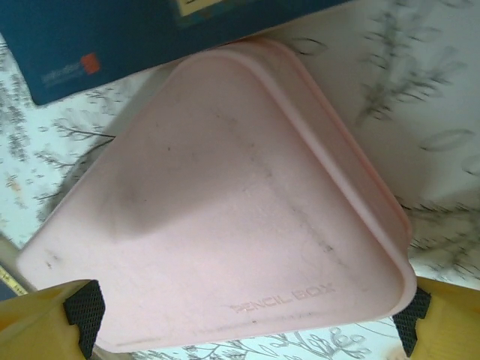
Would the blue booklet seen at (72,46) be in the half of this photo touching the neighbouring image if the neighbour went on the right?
no
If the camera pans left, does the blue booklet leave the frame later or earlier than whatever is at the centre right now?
later
